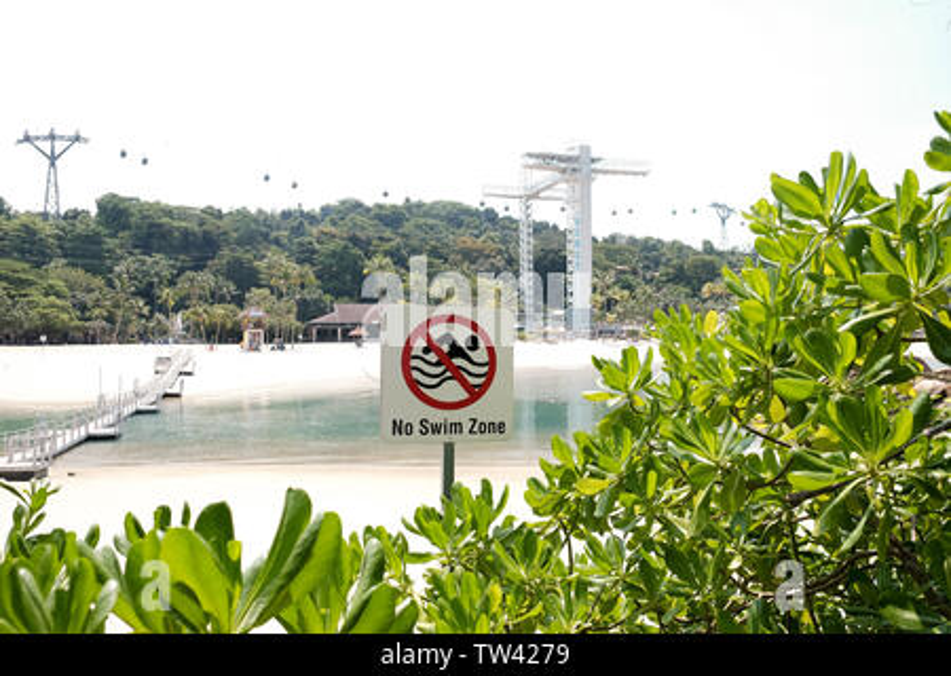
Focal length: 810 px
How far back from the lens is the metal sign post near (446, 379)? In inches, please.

Roughly 104.4 inches.

